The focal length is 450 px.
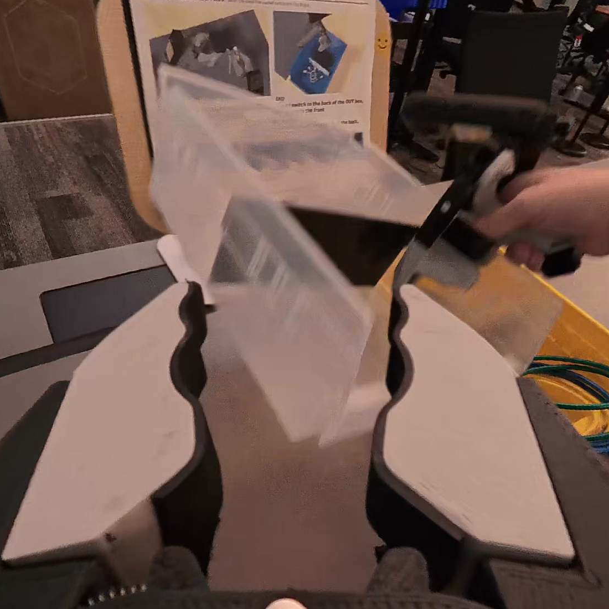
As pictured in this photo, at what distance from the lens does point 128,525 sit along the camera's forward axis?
0.063 meters

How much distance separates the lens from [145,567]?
6.6 centimetres

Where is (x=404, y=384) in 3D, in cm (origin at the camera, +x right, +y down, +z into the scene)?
(2.0, 1.7, 9.0)

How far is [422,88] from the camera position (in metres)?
2.661

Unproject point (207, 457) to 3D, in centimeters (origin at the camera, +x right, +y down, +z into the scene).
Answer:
(-1.7, 2.7, 7.6)

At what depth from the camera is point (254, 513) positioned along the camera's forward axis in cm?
40.5

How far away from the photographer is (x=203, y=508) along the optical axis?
7.3 cm

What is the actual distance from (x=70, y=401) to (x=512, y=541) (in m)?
0.078

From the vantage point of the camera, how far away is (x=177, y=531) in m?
0.069

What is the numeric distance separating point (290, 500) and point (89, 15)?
271.7cm

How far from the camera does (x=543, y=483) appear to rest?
69 mm

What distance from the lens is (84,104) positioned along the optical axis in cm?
253.8

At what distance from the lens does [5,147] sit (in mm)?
2224

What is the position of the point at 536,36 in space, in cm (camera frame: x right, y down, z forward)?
(59.4, -68.3, 117.4)
